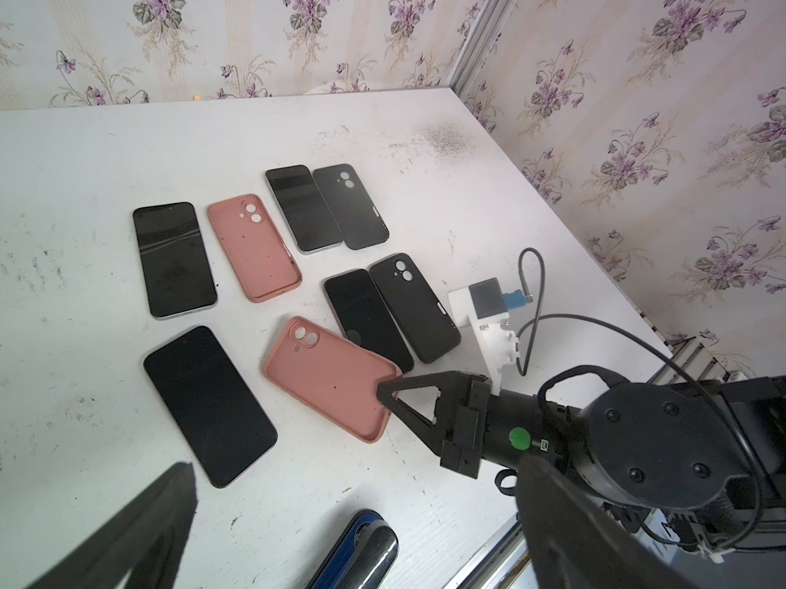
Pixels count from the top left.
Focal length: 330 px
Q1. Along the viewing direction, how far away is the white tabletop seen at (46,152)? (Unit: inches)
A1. approximately 16.7in

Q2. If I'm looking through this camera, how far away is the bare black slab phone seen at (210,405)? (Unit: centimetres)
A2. approximately 33.7cm

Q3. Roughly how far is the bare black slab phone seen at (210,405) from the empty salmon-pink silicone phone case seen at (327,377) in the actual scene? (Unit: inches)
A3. approximately 4.9in

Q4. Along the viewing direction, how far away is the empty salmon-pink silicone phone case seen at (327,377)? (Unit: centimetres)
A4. approximately 37.5cm

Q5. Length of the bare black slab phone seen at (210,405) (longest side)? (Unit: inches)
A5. approximately 5.7in

